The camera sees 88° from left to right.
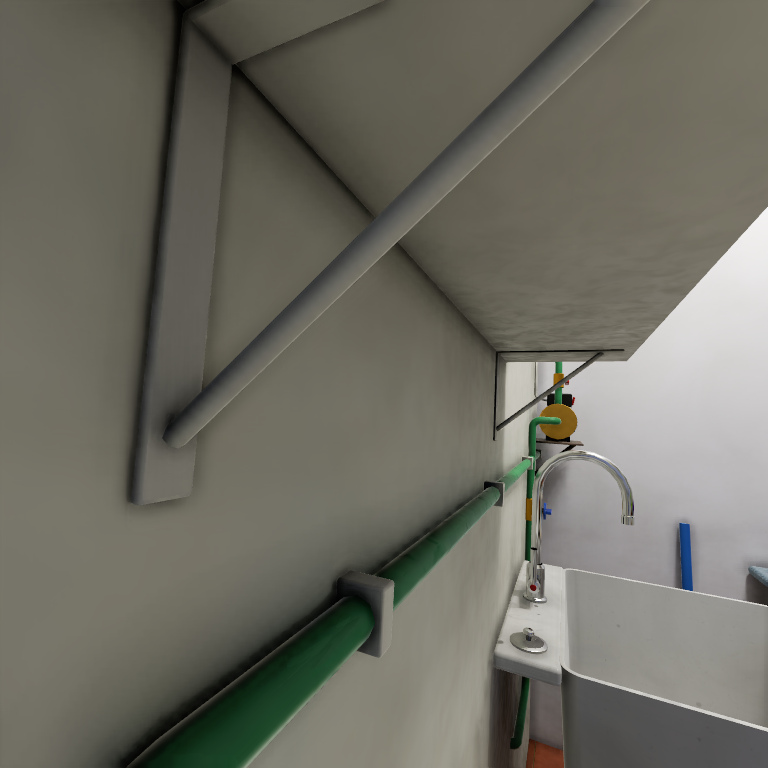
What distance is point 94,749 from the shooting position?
0.111m

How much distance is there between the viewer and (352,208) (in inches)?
9.34

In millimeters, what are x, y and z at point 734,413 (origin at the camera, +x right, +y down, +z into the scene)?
(1282, 108, 1461)

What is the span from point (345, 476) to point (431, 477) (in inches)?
6.67

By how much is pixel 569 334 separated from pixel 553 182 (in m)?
0.386

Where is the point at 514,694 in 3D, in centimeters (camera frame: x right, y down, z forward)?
(35.8, 85.3, 109.6)

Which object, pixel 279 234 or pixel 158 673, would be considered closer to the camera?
pixel 158 673

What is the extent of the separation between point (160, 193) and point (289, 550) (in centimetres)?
15.4

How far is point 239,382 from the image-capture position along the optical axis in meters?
0.116

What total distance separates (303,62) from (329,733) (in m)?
0.324

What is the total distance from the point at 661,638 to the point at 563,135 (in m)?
1.348

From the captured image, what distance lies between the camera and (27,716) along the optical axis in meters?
0.097

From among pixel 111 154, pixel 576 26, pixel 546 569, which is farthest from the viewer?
pixel 546 569

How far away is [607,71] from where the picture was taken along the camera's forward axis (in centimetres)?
14.5

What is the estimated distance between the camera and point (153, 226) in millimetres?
124

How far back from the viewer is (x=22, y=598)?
0.313 ft

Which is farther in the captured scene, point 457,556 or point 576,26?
point 457,556

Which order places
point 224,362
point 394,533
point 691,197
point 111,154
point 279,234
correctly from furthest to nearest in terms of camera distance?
point 394,533 → point 691,197 → point 279,234 → point 224,362 → point 111,154

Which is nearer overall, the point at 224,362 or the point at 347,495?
the point at 224,362

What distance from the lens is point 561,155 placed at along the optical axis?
191 millimetres

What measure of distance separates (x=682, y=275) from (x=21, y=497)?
422 mm

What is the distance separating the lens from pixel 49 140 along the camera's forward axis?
9.9 cm

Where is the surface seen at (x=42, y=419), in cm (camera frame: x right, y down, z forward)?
(-8.4, 0.9, 9.9)
